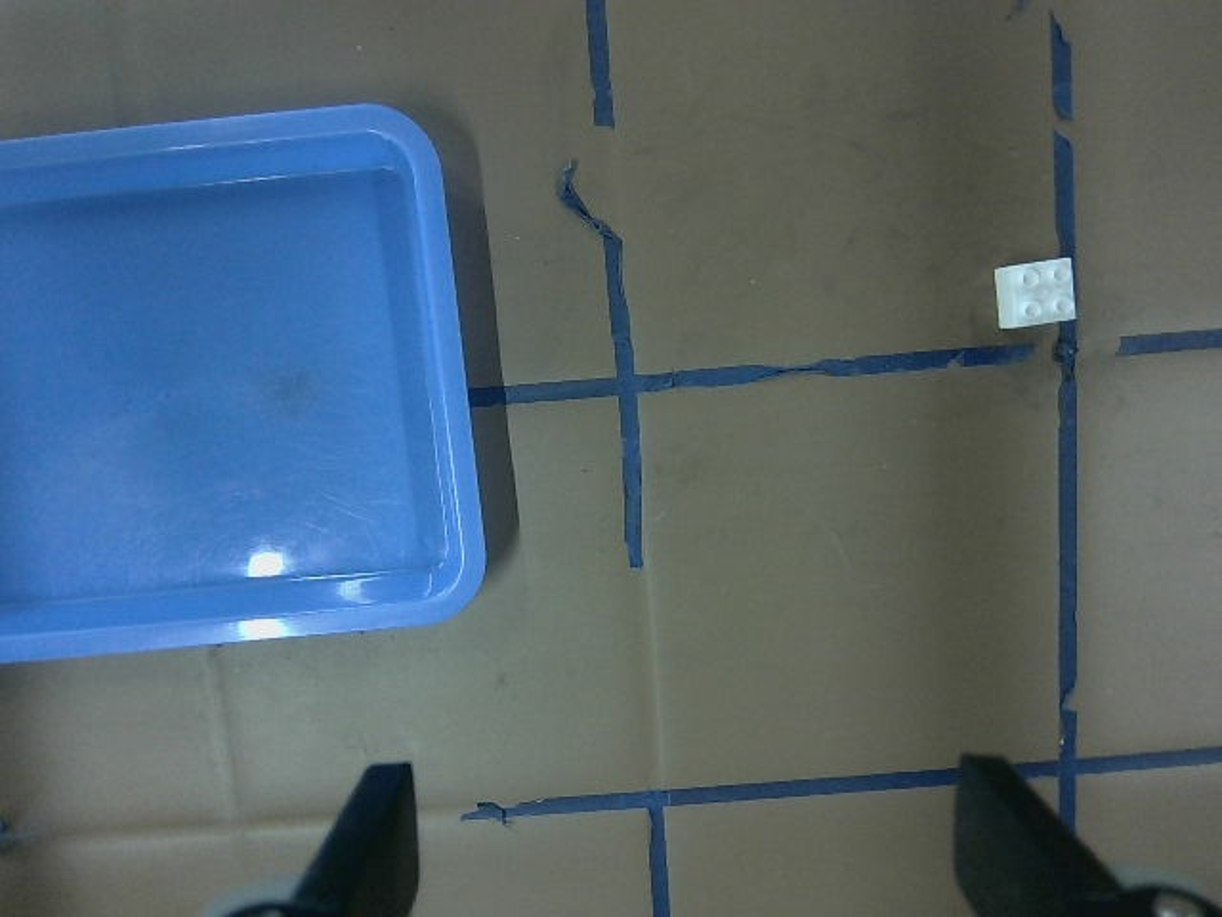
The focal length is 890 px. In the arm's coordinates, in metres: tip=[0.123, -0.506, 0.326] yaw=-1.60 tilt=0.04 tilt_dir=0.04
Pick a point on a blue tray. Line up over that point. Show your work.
Blue tray: pixel (235, 421)
Spot straight below the gripper: (640, 518)
Gap right in the image ≈ -0.219 m
Gap up in the image ≈ 0.059 m
Image right, in the arm's axes = (cos(yaw), sin(yaw)) = (cos(-1.60), sin(-1.60)) = (-0.029, -1.000)
Image up, in the arm's axes = (-sin(yaw), cos(yaw)) = (1.000, -0.029)
Move = gap right × image right + gap up × image up = -0.219 × (-0.029, -1.000) + 0.059 × (1.000, -0.029) = (0.065, 0.217) m
Target = tip + move = (0.123, -0.506) + (0.065, 0.217) = (0.188, -0.289) m
Length of the move = √(0.065² + 0.217²) = 0.227 m
Lined up already (within 0.02 m)? 0.227 ≥ 0.02, so no
